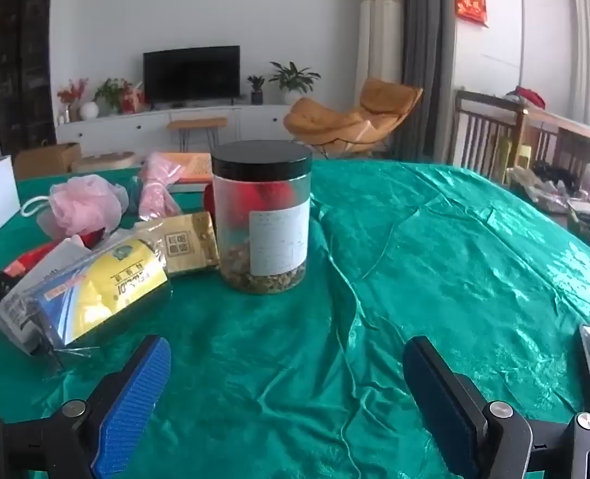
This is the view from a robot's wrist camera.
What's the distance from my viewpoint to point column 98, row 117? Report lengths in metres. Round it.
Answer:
Along the camera's viewing axis, point column 98, row 117 is 2.6 m out.
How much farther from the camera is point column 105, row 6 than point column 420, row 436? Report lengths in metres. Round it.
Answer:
Point column 105, row 6 is more remote from the camera than point column 420, row 436 by 2.0 m.
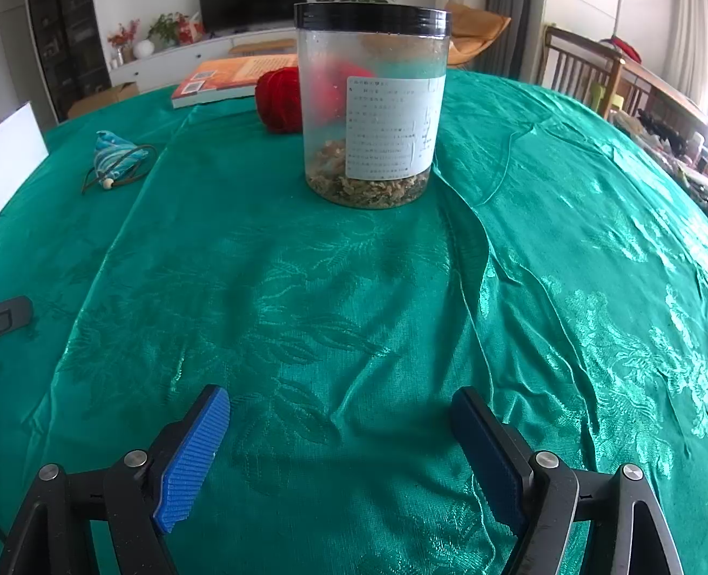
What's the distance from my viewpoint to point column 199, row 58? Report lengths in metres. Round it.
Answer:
Along the camera's viewing axis, point column 199, row 58 is 2.0 m out.
